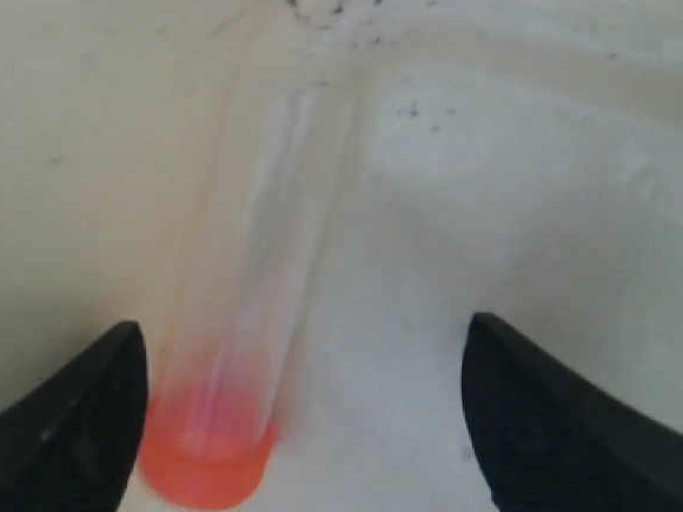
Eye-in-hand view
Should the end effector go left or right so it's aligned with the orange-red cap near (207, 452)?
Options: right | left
left
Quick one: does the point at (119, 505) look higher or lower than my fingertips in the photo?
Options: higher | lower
lower
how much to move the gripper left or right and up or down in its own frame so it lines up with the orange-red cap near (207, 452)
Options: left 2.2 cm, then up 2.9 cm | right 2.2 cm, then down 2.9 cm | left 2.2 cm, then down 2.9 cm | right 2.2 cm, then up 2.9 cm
left 2.2 cm, then down 2.9 cm
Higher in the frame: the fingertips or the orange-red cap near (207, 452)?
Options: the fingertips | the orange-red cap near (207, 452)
the fingertips
